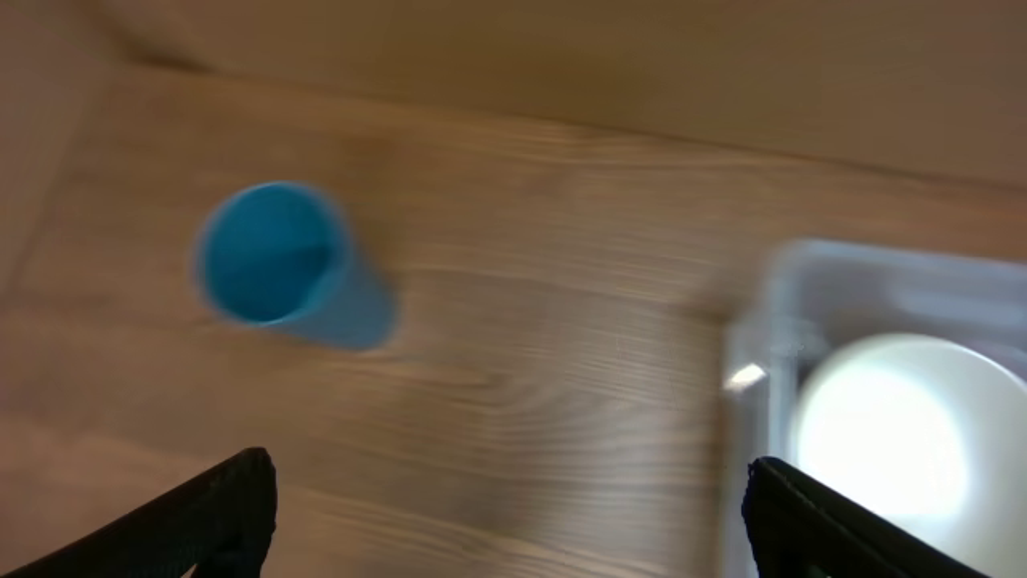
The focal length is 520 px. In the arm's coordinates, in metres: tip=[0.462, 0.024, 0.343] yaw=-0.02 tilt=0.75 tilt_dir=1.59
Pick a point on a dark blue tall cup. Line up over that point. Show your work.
Dark blue tall cup: at (291, 280)
Where the gripper would land: (528, 454)
Gap right in the picture ≈ -0.189 m
Gap up in the picture ≈ 0.132 m
Picture right, in the arm's axes = (cos(yaw), sin(yaw)) = (cos(-0.02), sin(-0.02)) = (1.000, -0.020)
Picture up, in the arm's axes = (-sin(yaw), cos(yaw)) = (0.020, 1.000)
Move = gap right × picture right + gap up × picture up = -0.189 × (1.000, -0.020) + 0.132 × (0.020, 1.000) = (-0.186, 0.136) m
Target = tip + move = (0.462, 0.024) + (-0.186, 0.136) = (0.276, 0.160) m
Distance to move = √((-0.186)² + 0.136²) = 0.230 m
Lined up before moving (within 0.02 m)? 0.230 ≥ 0.02, so no
